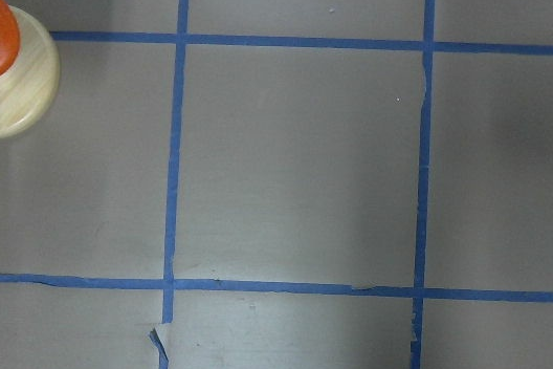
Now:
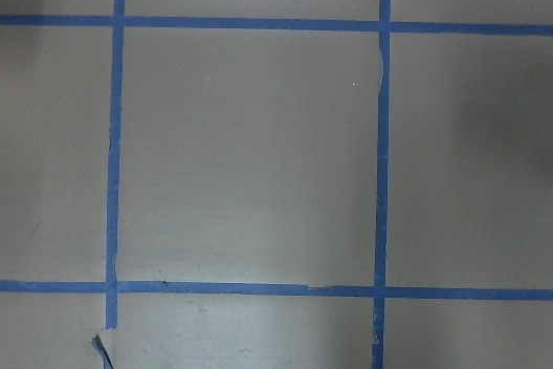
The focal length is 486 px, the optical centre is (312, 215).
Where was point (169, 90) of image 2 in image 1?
[225, 102]
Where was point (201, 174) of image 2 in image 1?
[254, 180]
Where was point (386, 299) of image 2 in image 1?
[425, 299]
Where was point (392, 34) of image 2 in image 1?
[434, 53]
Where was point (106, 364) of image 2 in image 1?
[161, 356]
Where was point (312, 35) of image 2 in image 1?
[359, 53]
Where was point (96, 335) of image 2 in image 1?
[153, 329]
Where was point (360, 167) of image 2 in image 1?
[402, 176]
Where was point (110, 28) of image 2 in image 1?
[173, 45]
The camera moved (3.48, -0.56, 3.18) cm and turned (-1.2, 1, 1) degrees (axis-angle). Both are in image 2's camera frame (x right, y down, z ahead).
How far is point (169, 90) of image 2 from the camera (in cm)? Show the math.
Same point in image 1: (225, 102)
Lens distortion: small
Without the rotation = (225, 102) rotated by (1.2, -1, -1) degrees = (214, 92)
Disparity in x = 214 - 169 = 45 px
Pixels from centre = 214 - 312 = -98 px
Depth = (focal length * move right - pixels from centre * move ahead) / disparity = (486 * 3.48 - (-98) * 3.18) / 45 = (1691.28 - (-311.64)) / 45 = 2002.92 / 45 = 44.5 cm
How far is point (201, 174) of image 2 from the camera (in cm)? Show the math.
Same point in image 1: (254, 180)
Lens distortion: small
Without the rotation = (254, 180) rotated by (1.2, -1, -1) degrees = (245, 171)
Disparity in x = 245 - 201 = 44 px
Pixels from centre = 245 - 312 = -67 px
Depth = (focal length * move right - pixels from centre * move ahead) / disparity = (486 * 3.48 - (-67) * 3.18) / 44 = (1691.28 - (-213.06)) / 44 = 1904.34 / 44 = 43.3 cm
